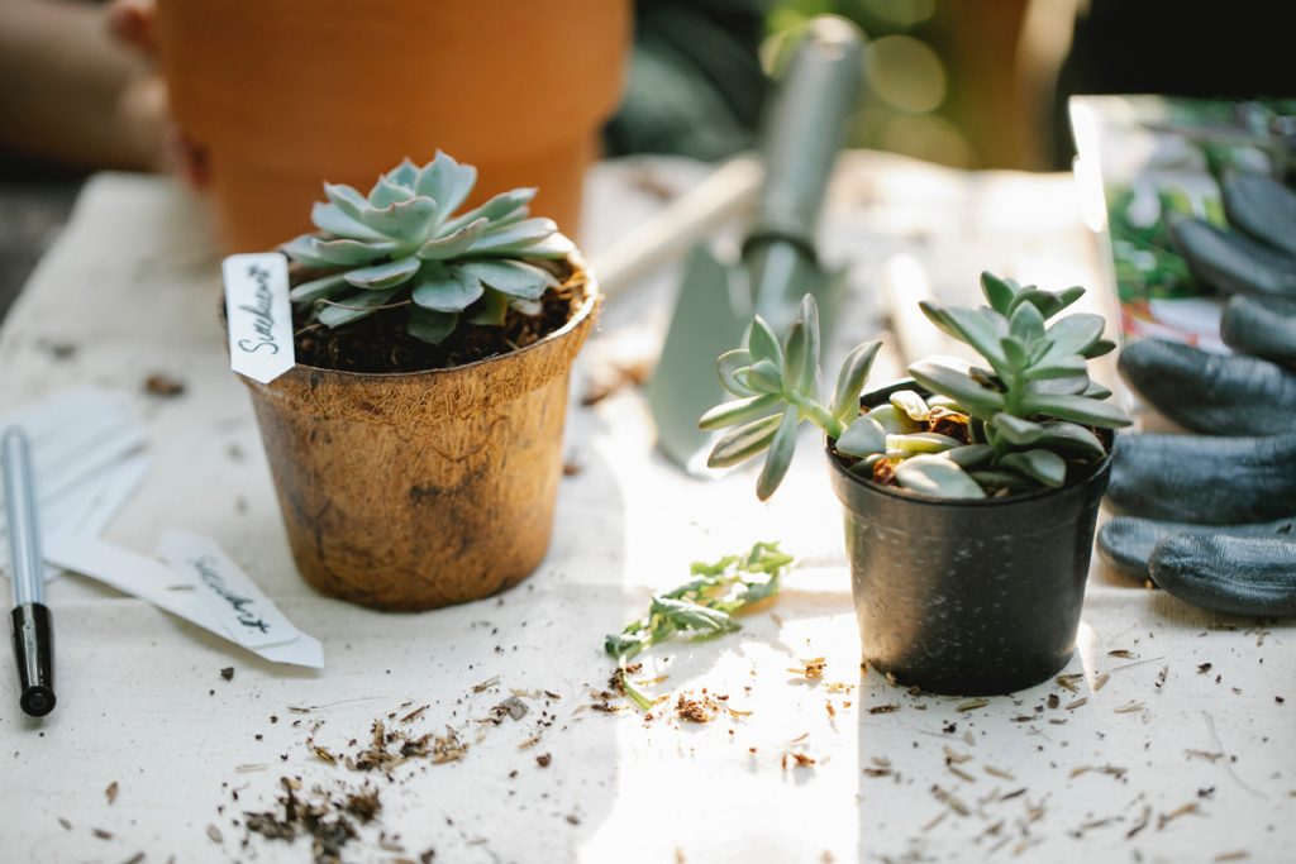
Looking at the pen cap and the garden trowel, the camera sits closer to the pen cap.
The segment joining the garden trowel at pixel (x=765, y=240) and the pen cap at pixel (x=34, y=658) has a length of 14.7 in.
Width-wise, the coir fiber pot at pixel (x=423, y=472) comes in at 3.8 in.
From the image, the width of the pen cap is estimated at 0.5 in.
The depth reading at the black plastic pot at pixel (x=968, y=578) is 21.6 in.
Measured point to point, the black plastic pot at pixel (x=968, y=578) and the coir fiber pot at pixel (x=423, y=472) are 6.8 in apart.
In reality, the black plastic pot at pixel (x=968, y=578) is 3.5 in wide.
